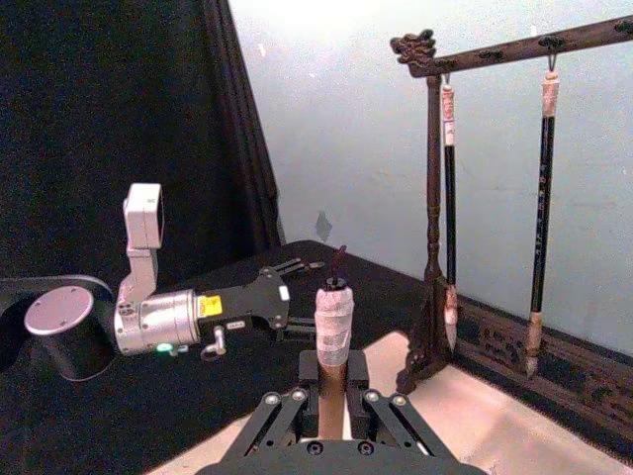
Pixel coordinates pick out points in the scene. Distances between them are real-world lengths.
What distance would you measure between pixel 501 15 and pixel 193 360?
0.594m

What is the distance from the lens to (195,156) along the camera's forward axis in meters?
0.971

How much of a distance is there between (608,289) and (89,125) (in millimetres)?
963

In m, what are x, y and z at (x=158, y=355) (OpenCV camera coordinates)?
(-0.234, 0.177, 0.581)

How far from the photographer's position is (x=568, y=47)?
0.835 feet

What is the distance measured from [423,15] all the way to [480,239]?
0.325 metres

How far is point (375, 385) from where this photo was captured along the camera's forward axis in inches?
18.17

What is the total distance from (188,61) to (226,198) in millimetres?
341

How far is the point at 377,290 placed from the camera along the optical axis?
68.2 cm

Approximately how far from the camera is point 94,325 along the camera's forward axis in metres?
0.367

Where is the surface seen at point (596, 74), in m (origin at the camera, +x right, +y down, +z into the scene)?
(0.285, -0.165, 0.389)

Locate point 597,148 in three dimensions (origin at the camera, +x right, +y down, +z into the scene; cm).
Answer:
(30.1, -9.4, 40.9)

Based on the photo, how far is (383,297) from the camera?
0.657 m

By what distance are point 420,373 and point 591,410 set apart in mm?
170

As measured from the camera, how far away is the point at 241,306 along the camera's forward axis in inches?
16.24

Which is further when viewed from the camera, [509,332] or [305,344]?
[305,344]

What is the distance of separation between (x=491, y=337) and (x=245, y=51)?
34.20 inches

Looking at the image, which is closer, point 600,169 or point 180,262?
point 600,169

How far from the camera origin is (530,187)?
0.483 meters

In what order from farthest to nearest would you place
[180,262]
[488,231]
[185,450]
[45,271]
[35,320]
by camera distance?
1. [180,262]
2. [45,271]
3. [488,231]
4. [185,450]
5. [35,320]

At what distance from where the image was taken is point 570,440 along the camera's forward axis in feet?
1.154

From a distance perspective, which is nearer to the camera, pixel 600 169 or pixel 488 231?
pixel 600 169

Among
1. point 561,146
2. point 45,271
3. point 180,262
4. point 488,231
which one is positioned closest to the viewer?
point 561,146
